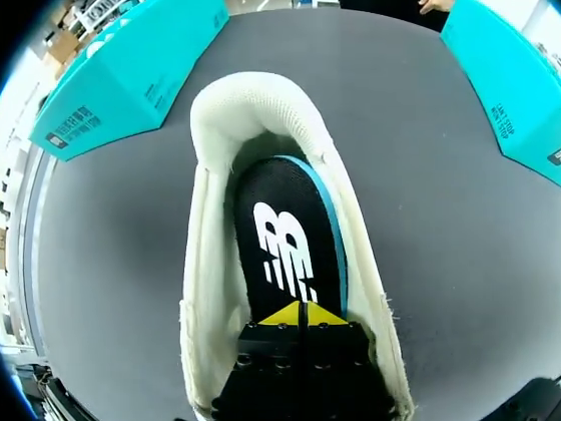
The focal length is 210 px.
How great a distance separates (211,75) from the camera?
0.752ft

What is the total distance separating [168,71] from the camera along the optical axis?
19.7 cm

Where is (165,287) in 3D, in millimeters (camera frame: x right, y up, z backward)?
(-109, -68, -166)

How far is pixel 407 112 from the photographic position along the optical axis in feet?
0.578

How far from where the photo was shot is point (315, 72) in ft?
0.672

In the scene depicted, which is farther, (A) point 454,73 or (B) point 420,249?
(A) point 454,73

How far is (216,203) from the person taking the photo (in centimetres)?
9.2

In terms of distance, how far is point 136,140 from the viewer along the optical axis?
22.1 cm

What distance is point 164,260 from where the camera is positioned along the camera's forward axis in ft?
0.565

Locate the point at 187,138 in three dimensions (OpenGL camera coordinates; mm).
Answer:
(-101, 78, -203)

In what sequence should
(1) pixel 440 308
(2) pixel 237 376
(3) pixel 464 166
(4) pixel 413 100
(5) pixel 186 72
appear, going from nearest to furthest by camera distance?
(2) pixel 237 376
(1) pixel 440 308
(3) pixel 464 166
(4) pixel 413 100
(5) pixel 186 72

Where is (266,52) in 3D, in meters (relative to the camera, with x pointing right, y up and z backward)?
(-0.025, 0.215, -0.228)

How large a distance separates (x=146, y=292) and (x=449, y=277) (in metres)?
0.282

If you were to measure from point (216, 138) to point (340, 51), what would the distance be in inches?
9.88

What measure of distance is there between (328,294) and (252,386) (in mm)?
58

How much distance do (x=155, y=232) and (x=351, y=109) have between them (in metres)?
0.226

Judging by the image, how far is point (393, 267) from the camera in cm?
14.3

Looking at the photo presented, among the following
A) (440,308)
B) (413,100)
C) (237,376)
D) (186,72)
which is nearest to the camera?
(237,376)

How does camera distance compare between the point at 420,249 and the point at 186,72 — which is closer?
the point at 420,249

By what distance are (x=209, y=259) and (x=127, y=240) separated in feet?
0.551

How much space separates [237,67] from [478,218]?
32.7 cm

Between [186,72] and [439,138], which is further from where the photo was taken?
[186,72]

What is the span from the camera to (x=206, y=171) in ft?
0.273
